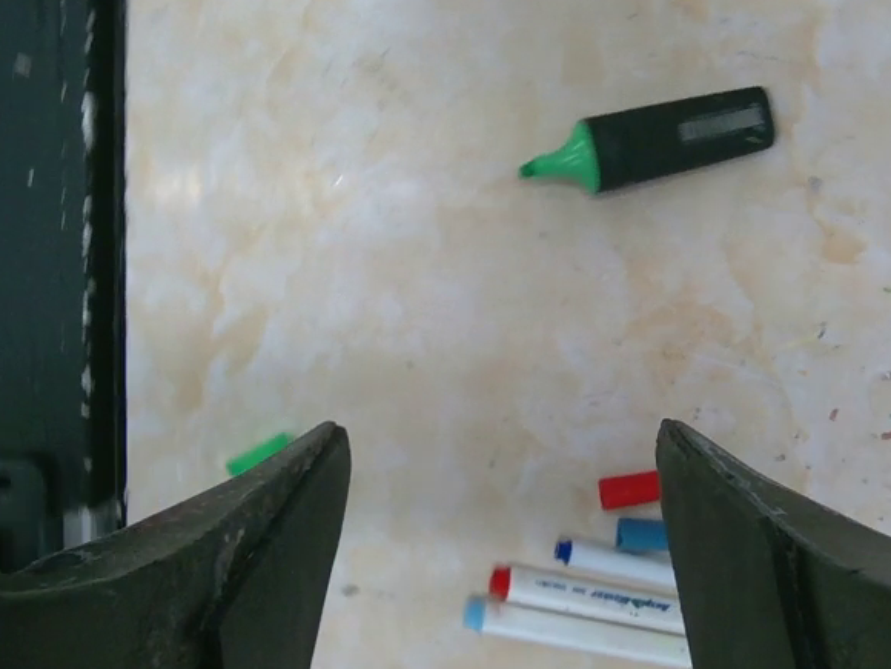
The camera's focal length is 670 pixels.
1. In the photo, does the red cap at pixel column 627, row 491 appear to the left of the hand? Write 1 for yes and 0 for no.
0
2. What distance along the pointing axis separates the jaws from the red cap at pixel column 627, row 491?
1.8 in
